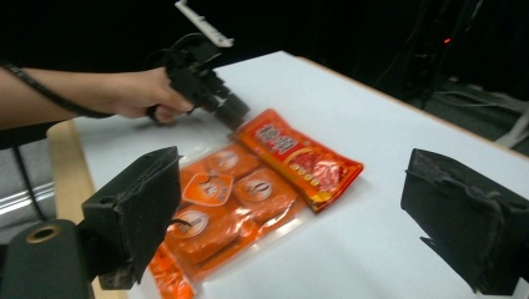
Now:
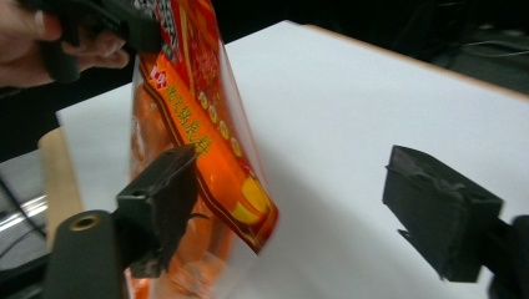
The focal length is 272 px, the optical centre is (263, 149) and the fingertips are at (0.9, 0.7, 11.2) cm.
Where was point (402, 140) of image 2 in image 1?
[389, 162]
